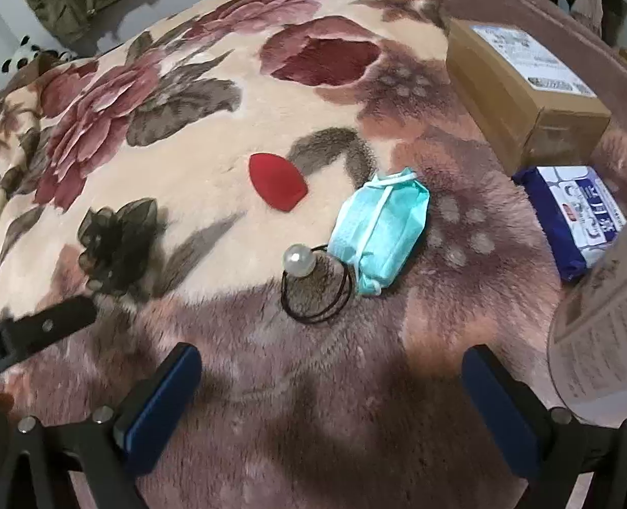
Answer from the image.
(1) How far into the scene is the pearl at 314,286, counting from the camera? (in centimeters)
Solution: The pearl at 314,286 sits about 21.7cm away.
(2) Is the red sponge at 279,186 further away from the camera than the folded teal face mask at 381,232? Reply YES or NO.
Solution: YES
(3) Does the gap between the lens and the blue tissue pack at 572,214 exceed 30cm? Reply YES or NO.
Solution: NO
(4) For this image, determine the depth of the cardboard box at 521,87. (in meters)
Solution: Estimated at 0.167m.
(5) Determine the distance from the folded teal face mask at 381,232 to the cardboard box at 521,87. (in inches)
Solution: It's about 6.2in.
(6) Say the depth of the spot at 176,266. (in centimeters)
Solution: About 25.7cm.
